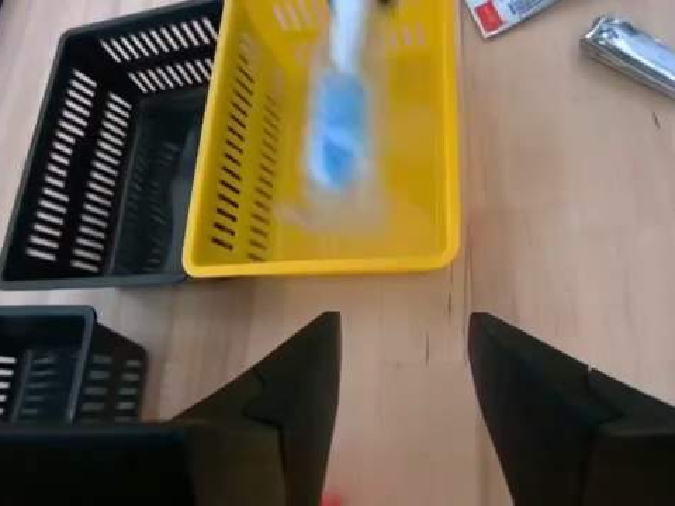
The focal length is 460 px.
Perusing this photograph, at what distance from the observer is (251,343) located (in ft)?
0.78

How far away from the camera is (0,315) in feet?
0.74

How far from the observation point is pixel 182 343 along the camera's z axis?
25.1cm

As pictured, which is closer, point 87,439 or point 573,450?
point 87,439

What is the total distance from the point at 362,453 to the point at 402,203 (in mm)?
120

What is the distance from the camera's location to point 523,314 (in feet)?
0.64

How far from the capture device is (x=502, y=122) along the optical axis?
0.23 metres

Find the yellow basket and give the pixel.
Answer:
(322, 260)

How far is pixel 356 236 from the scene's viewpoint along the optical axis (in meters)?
0.23

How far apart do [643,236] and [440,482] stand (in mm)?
137

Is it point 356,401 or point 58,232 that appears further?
point 58,232

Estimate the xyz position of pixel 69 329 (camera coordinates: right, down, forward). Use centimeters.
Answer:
(-13.3, 3.8, 23.4)

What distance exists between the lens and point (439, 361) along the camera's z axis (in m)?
0.20

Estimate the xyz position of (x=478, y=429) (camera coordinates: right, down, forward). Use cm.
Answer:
(6.0, 7.5, 18.8)

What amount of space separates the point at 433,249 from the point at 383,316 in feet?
0.13

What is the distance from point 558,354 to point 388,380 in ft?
0.45

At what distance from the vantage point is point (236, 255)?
0.712ft

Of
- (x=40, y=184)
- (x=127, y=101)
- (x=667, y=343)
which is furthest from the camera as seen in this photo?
(x=127, y=101)
